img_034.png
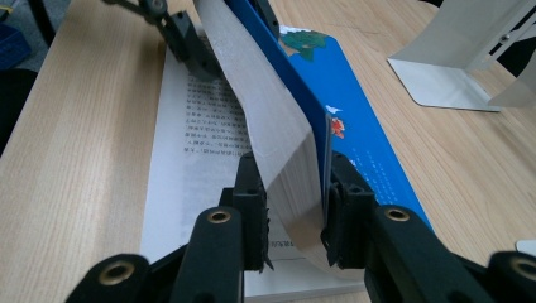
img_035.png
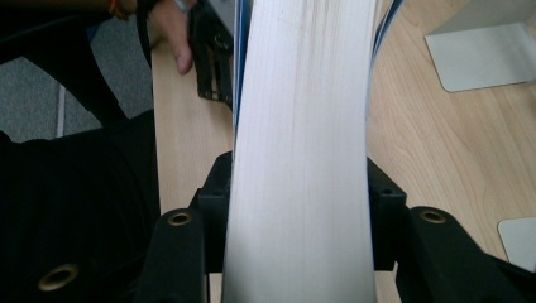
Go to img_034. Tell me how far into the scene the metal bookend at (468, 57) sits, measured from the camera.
Looks like 37.4cm.
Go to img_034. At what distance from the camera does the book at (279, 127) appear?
Its depth is about 8.7cm.
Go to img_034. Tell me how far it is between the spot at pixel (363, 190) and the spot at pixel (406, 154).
Best guess: 20.2cm.
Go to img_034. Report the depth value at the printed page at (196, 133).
20.8cm from the camera.
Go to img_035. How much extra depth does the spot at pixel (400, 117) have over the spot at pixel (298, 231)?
25.6cm farther.
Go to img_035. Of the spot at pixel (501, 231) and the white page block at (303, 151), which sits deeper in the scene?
The spot at pixel (501, 231), by depth.
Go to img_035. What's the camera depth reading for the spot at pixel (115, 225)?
Estimated at 31.2cm.
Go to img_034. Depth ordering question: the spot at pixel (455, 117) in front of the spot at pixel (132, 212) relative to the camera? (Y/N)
N
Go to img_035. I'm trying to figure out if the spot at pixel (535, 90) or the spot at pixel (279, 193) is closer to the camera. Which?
That's the spot at pixel (279, 193).
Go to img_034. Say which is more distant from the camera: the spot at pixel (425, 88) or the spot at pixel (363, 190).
The spot at pixel (425, 88) is deeper.
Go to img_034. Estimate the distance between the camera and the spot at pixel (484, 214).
Roughly 22.8cm from the viewpoint.
